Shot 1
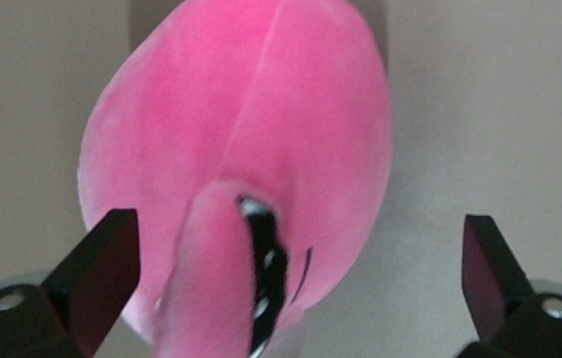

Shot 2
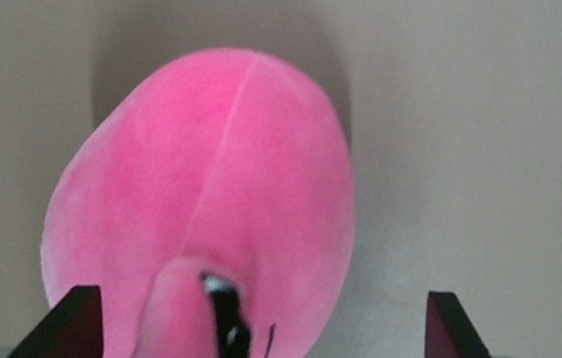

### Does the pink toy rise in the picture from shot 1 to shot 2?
no

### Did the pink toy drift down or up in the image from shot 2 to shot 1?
up

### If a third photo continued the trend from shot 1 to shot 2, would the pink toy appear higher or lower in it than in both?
lower

